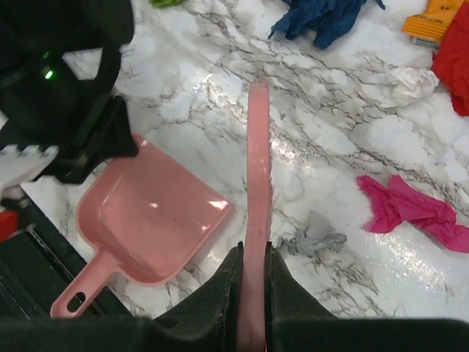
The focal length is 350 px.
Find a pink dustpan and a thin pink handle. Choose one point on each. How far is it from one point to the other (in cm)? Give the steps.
Pink dustpan: at (149, 213), depth: about 39.1 cm
Thin pink handle: at (92, 280), depth: about 36.6 cm
Difference in the image plane: about 8.7 cm
Depth difference = 39.1 - 36.6 = 2.5 cm
Straight-line distance = sqrt(difference in the image plane^2 + depth difference^2) = sqrt(8.7^2 + 2.5^2) = 9.1 cm
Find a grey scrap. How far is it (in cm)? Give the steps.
Pixel: (320, 237)
Opposite edges: (303, 254), (330, 222)
Apparent span = sqrt((330 - 303)^2 + (254 - 222)^2) = 42 px
True span: about 4.2 cm
Distance from the camera = focal length * true span / apparent span = 350 * 4.2 / 42 = 35.0 cm
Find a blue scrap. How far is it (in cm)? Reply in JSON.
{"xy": [328, 14], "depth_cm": 35.7}
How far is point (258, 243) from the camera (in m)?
0.142
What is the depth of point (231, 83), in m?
0.387
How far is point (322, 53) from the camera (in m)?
0.373
